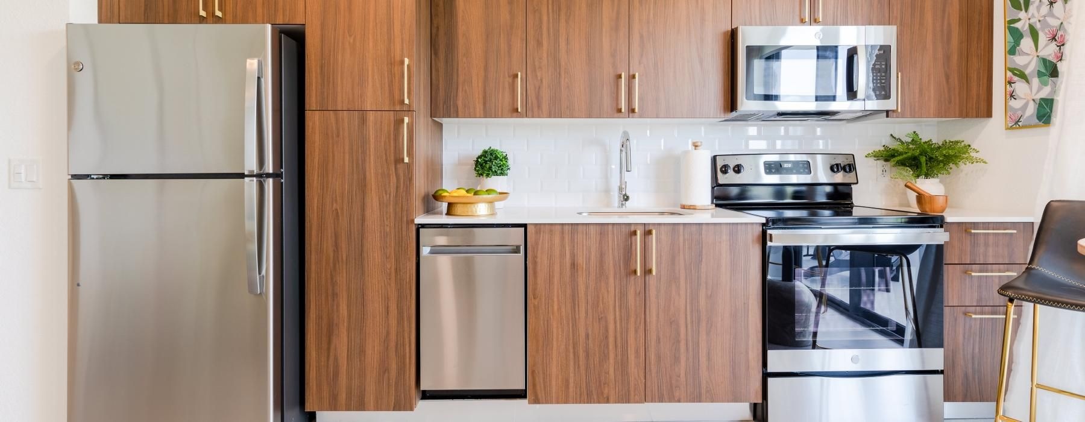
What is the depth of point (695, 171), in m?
2.670
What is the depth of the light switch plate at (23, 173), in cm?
201.2
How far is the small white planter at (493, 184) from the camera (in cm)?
277.3
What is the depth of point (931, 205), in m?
2.365
